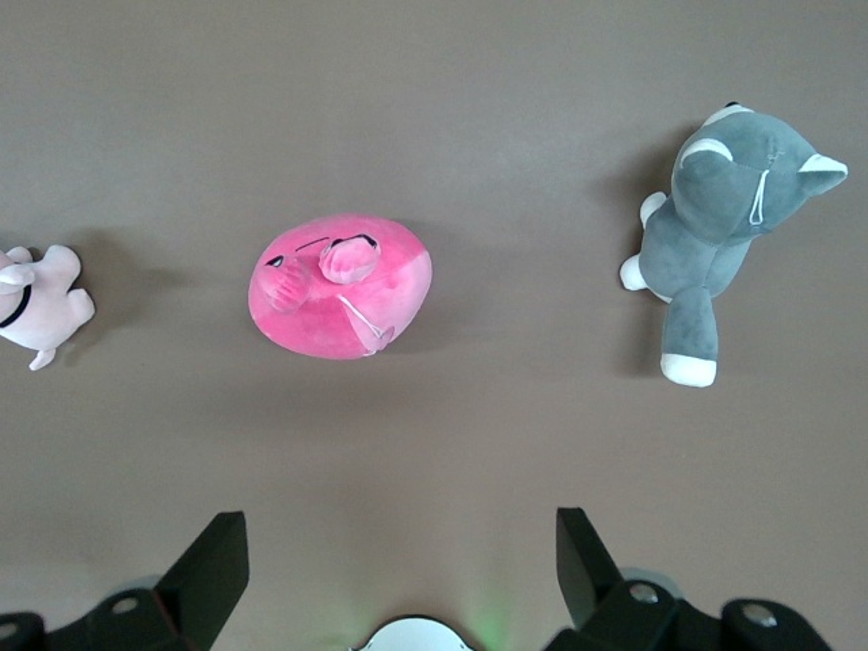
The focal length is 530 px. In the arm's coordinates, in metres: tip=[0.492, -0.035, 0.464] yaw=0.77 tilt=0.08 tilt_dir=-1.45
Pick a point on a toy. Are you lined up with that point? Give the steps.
Toy: at (339, 285)
Going straight down, the gripper lands at: (443, 306)
Gap right in the image ≈ -0.088 m
Gap up in the image ≈ 0.041 m
Image right, in the arm's axes = (cos(yaw), sin(yaw)) = (cos(0.77), sin(0.77)) = (0.718, 0.696)
Image up, in the arm's axes = (-sin(yaw), cos(yaw)) = (-0.696, 0.718)
Move = gap right × image right + gap up × image up = -0.088 × (0.718, 0.696) + 0.041 × (-0.696, 0.718) = (-0.092, -0.032) m
Target = tip + move = (0.492, -0.035) + (-0.092, -0.032) = (0.400, -0.067) m
Length of the move = √((-0.092)² + (-0.032)²) = 0.097 m
Lined up (within 0.02 m)? 0.097 ≥ 0.02, so no
